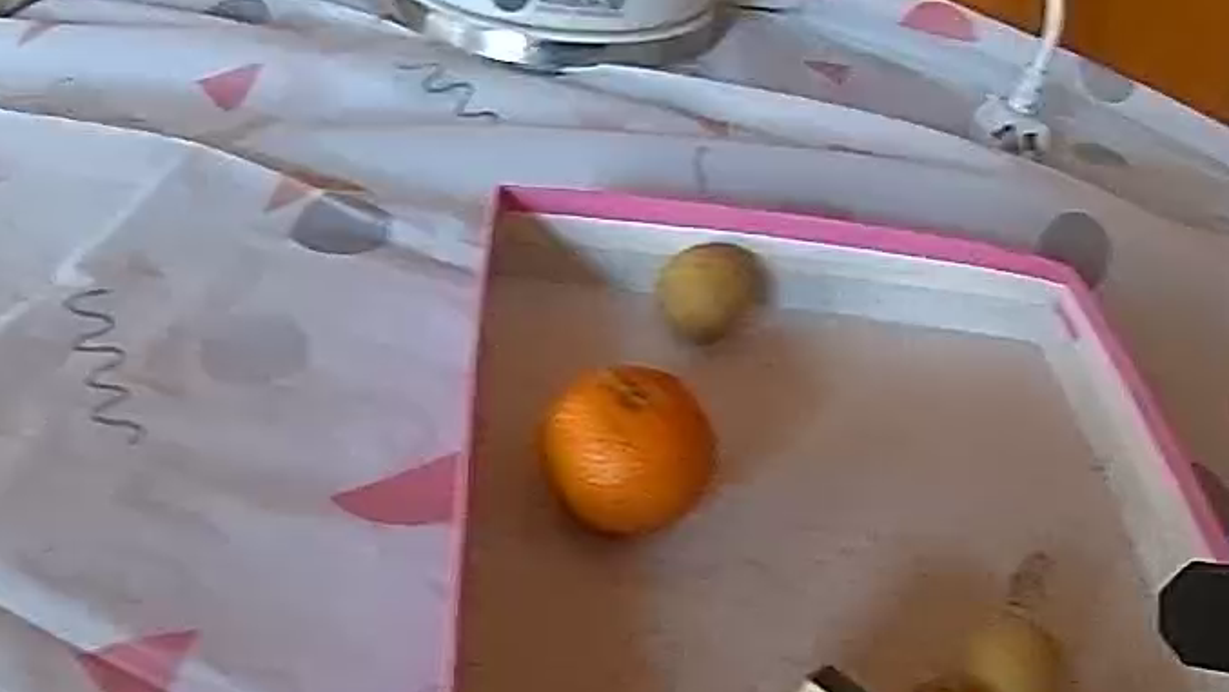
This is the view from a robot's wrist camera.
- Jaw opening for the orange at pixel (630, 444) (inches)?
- 1.5 inches.
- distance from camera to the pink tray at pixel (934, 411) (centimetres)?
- 30.6 centimetres.
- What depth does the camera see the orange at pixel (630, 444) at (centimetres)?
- 23.9 centimetres.
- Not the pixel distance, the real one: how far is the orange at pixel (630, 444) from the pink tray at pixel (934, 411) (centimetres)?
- 11.9 centimetres.
